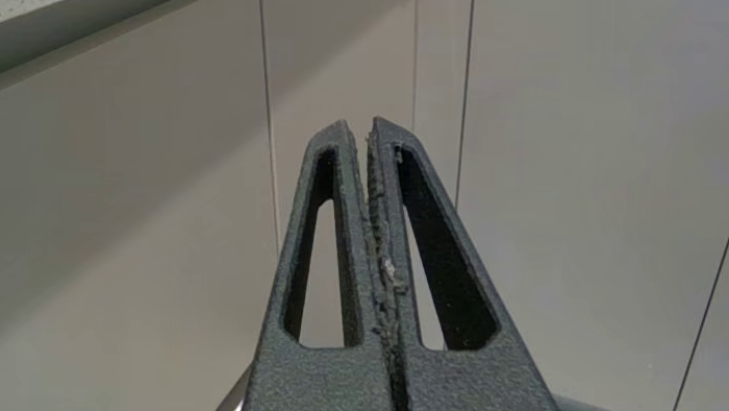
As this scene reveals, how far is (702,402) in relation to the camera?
3.129 feet

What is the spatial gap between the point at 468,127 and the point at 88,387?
0.579 meters

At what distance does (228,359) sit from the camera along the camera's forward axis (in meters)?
0.552

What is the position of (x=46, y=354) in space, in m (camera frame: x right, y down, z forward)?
(-0.176, 0.082, 0.357)

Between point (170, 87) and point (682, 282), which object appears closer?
point (170, 87)

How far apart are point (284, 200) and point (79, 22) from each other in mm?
268

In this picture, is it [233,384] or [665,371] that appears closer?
[233,384]

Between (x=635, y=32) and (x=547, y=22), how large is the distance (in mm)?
90

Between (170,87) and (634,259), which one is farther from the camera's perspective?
(634,259)

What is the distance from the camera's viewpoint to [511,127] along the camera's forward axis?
2.731 ft

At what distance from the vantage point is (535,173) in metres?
0.856

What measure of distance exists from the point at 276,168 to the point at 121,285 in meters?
0.187

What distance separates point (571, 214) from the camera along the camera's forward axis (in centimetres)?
87.1

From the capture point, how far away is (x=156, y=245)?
16.86 inches

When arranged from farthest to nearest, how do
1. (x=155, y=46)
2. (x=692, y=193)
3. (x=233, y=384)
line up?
(x=692, y=193) > (x=233, y=384) > (x=155, y=46)

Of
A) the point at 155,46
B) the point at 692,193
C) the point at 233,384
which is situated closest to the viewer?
the point at 155,46

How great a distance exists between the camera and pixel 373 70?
2.254 ft

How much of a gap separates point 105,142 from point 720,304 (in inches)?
30.77

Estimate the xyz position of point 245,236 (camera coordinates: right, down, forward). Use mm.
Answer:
(-98, 25, 533)

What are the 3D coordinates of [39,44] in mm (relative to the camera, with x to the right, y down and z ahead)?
(-163, -80, 316)

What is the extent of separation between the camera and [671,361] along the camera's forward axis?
0.940m

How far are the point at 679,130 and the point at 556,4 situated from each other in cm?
19.5

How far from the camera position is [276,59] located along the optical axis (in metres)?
0.516
